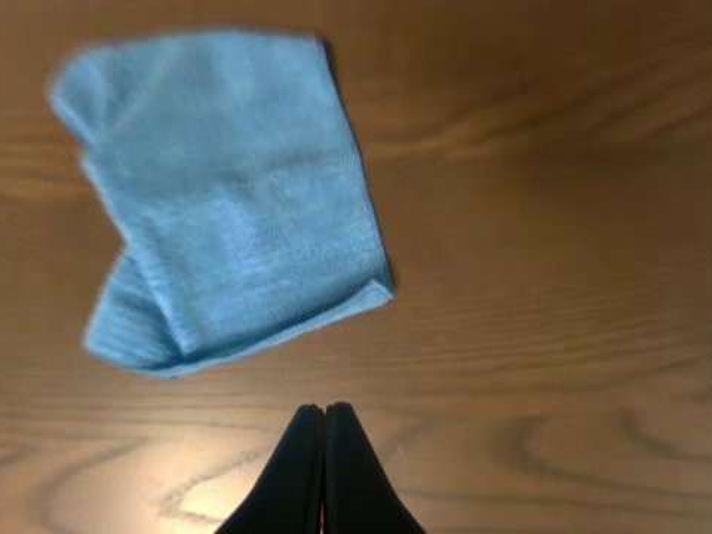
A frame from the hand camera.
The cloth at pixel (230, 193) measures 16.8cm across.
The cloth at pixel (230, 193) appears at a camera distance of 31.7cm.
